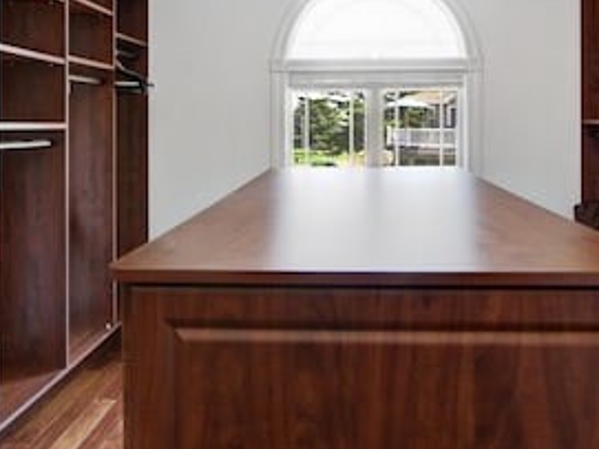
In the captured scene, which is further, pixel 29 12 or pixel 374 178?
pixel 29 12

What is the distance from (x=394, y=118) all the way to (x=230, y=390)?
411 cm

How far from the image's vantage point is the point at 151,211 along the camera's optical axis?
16.6ft

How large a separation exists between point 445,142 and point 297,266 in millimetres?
4103

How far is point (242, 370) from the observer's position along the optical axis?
115 centimetres

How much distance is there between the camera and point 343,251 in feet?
4.22

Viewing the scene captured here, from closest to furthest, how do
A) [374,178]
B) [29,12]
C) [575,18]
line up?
[374,178]
[29,12]
[575,18]

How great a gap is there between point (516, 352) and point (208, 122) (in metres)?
4.05

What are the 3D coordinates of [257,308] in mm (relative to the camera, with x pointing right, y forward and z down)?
(-64, 1140, 125)

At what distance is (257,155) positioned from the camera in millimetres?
4967

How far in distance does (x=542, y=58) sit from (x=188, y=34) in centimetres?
241

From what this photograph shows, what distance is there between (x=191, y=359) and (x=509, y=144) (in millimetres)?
4110

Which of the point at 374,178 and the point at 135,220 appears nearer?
the point at 374,178

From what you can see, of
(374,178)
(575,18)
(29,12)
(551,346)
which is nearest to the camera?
(551,346)

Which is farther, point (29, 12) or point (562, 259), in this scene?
point (29, 12)

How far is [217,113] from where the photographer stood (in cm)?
495

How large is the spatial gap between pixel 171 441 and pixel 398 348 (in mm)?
378

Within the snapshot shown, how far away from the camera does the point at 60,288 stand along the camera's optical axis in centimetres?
366

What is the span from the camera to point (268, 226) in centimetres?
156

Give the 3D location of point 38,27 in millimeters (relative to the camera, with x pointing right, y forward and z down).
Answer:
(-1275, 3451, -964)

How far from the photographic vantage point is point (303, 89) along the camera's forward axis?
5016mm

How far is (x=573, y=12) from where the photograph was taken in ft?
15.4

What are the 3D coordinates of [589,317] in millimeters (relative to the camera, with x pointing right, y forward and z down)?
(433, 1111, 134)
